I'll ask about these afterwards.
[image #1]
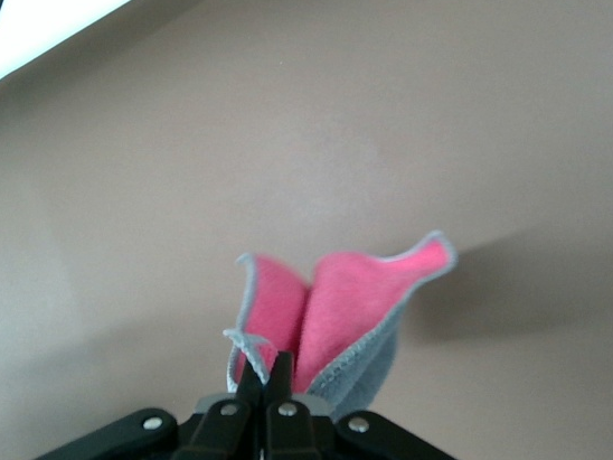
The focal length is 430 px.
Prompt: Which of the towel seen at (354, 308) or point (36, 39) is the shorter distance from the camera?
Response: towel seen at (354, 308)

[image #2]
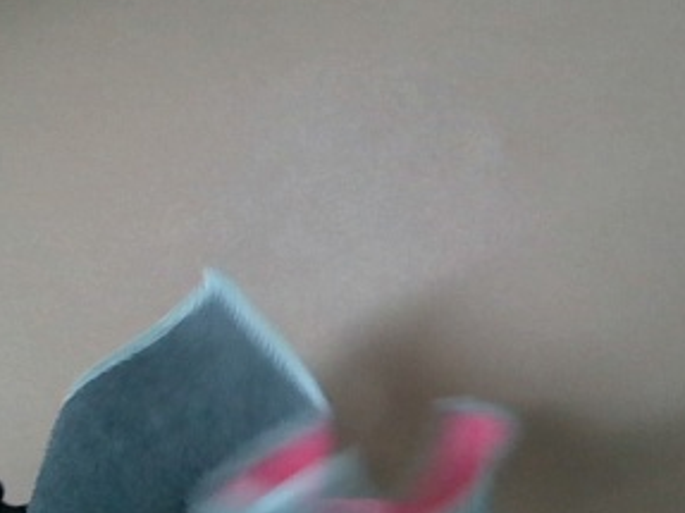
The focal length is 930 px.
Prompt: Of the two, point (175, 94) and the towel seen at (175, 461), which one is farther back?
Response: point (175, 94)

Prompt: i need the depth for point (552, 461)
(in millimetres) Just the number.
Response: 470

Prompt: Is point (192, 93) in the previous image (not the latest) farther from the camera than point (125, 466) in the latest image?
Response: yes

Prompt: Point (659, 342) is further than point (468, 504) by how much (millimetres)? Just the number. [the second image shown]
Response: 220

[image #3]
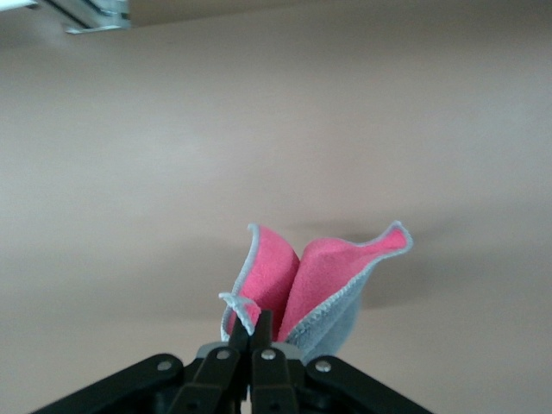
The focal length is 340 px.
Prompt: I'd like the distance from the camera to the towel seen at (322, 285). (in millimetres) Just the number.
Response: 191

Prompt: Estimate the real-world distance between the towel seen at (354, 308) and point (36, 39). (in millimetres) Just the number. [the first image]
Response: 636

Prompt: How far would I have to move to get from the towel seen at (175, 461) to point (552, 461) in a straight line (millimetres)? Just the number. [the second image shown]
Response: 293

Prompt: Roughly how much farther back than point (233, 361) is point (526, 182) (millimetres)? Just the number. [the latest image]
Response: 318

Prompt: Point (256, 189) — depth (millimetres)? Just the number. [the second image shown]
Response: 514

